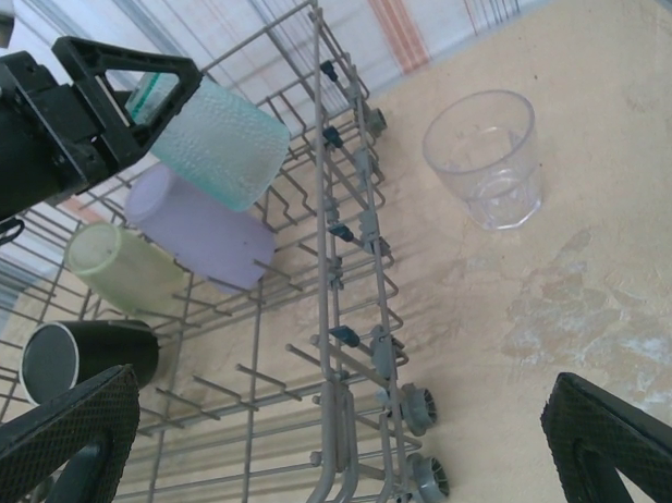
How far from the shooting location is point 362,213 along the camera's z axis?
34.9 cm

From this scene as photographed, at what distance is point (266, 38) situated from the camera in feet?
1.809

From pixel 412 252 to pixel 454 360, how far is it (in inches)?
4.50

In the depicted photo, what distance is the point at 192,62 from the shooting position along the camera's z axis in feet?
0.876

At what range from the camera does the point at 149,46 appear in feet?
1.807

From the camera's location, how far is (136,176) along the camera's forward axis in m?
0.702

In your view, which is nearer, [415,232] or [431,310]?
[431,310]

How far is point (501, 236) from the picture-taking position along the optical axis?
36.6 cm

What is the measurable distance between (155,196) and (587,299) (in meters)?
0.343

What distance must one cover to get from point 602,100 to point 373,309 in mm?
282

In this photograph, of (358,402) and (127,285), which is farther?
(127,285)

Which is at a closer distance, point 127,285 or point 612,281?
point 612,281

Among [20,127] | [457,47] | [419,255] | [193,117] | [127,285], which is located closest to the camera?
[20,127]

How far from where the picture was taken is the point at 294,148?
614 millimetres

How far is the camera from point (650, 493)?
65 millimetres

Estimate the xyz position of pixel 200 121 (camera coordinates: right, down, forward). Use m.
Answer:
(-0.088, -0.085, 0.279)

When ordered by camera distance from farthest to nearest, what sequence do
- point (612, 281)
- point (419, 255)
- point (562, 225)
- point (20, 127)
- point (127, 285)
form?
point (127, 285), point (419, 255), point (562, 225), point (612, 281), point (20, 127)

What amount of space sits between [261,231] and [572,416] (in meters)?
0.374

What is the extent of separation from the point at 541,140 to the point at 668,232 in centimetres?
13.9

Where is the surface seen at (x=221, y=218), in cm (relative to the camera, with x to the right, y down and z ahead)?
(-10.4, -3.0, 39.1)

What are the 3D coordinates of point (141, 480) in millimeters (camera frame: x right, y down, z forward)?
(-198, 233, 435)

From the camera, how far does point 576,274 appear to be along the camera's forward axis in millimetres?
316

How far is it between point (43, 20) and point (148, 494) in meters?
0.557
